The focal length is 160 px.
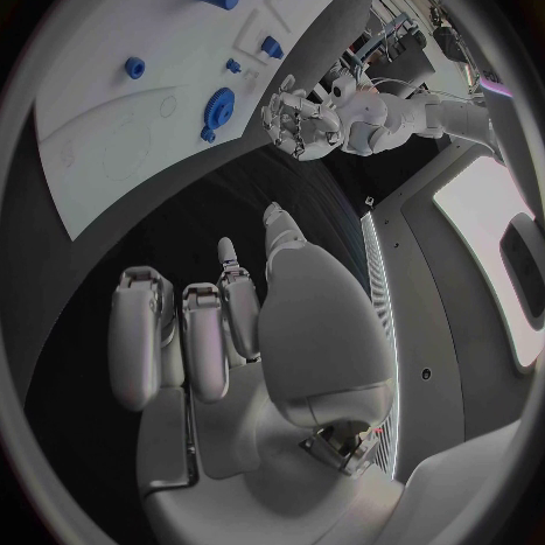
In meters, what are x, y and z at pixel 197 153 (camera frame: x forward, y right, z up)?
(0.283, -0.163, 0.209)

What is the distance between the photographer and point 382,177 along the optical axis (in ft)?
7.791

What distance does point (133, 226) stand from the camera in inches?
8.13

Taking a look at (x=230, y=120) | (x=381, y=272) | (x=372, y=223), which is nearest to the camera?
(x=230, y=120)

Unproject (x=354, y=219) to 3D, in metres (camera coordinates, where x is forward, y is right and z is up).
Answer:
(2.471, 1.426, 0.729)

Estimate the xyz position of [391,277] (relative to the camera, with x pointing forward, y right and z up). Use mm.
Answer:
(1773, 1610, -57)

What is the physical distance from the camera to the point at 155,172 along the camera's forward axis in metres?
0.179

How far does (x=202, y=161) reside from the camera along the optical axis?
31.2 centimetres

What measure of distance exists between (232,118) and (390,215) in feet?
9.987

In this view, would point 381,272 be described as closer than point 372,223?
Yes

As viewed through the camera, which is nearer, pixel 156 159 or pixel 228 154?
pixel 156 159

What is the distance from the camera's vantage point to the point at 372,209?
108.17 inches

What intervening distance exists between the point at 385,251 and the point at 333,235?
126.5 centimetres

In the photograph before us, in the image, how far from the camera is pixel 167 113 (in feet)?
0.418

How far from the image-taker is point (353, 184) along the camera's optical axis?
8.333ft

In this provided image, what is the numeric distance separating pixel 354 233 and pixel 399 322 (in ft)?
3.966

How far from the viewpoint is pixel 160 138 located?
5.71 inches

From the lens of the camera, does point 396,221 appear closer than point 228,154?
No

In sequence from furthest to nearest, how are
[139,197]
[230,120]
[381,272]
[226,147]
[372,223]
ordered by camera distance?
[372,223], [381,272], [226,147], [230,120], [139,197]

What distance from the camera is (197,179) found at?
0.328 m

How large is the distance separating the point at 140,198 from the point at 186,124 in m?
0.120

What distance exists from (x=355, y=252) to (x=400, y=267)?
2.236 feet

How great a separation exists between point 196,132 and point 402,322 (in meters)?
2.070
